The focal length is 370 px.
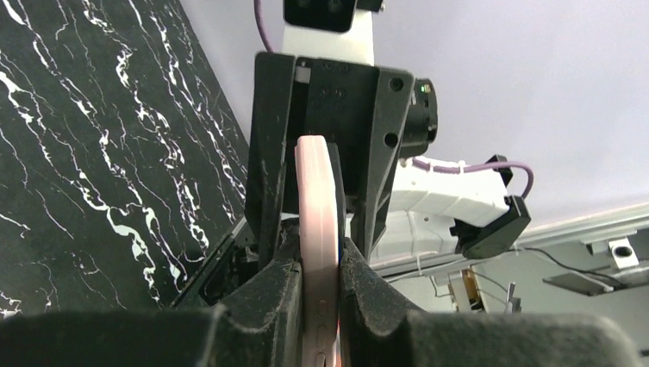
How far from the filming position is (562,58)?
2.101 feet

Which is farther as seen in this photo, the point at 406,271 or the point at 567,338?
the point at 406,271

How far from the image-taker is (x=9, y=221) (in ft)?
0.995

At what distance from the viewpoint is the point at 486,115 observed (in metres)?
0.703

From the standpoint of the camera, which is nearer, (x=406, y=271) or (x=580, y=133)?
(x=580, y=133)

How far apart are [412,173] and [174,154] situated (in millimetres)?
334

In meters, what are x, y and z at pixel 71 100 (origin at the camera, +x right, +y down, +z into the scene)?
(-0.267, -0.088, 0.395)

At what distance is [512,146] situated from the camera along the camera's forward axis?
0.720 meters

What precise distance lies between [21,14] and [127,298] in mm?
302

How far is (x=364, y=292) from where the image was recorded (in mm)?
85

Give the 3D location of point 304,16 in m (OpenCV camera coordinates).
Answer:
(-0.011, -0.098, 0.221)

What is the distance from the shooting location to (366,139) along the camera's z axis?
218 millimetres

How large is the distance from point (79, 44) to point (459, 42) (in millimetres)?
571

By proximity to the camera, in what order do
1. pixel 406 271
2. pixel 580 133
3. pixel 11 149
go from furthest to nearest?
pixel 406 271
pixel 580 133
pixel 11 149

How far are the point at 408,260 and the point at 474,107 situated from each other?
0.351 m

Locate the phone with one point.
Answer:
[337,188]

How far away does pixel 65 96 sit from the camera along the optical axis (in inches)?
15.33

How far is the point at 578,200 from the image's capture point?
0.749 metres

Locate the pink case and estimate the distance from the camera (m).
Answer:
[316, 244], 0.114 m
